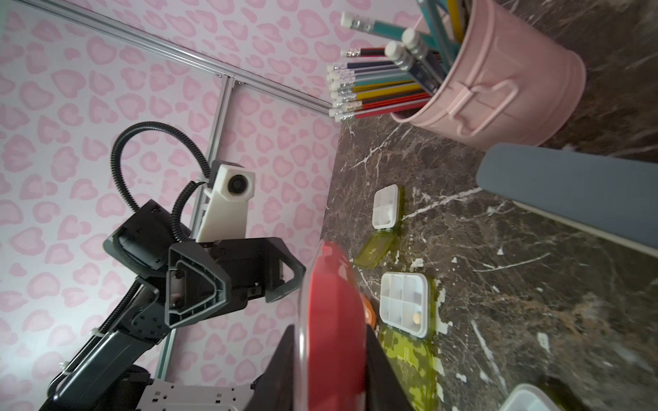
Question: In terms of distance to the camera, which is greater: point <570, 166> or point <72, 65>?
Answer: Point <72, 65> lies farther out.

Question: Tell me the distance between the camera and point <219, 84>.
Answer: Close to 74.7cm.

Question: Who's farther from the camera here, point <430, 77> or point <238, 227>?
Answer: Probably point <238, 227>.

Question: Camera-wise, point <234, 392> or point <277, 35>, which is closer?
Answer: Point <234, 392>, I think.

Question: Point <277, 35> to point <219, 84>, how far?
Answer: The distance is about 28.4cm.

